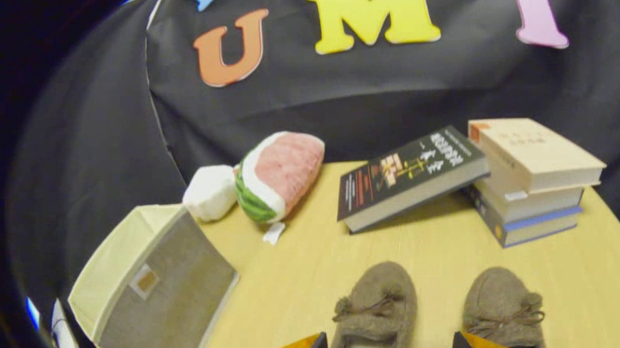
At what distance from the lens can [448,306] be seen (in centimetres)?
22.8

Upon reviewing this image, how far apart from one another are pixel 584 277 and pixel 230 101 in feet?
3.465

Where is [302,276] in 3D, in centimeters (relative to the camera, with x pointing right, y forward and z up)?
(-1.9, 35.8, -17.0)

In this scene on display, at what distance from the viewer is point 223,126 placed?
911 millimetres

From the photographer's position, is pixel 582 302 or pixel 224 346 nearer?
pixel 582 302

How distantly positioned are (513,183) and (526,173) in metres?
0.036

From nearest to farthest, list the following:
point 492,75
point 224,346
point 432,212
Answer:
point 224,346 → point 432,212 → point 492,75

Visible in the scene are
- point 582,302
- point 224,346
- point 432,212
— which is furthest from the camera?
point 432,212

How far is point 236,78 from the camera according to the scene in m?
0.818

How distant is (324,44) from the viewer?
0.674 metres

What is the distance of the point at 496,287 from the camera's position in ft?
0.597

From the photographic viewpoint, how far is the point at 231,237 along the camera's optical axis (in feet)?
1.736

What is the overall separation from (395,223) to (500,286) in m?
0.242

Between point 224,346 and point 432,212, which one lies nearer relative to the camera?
point 224,346

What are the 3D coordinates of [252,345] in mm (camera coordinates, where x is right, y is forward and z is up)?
(-97, 256, -235)

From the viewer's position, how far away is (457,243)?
326mm

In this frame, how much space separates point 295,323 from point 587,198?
631 millimetres

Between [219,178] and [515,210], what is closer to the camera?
[515,210]

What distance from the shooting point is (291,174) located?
0.527 metres

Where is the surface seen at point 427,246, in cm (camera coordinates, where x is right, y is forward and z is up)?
(17.2, 34.1, -12.4)

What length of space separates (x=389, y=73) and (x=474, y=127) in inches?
12.52

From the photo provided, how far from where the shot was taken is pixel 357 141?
0.756 meters

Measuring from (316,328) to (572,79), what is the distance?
0.925 metres
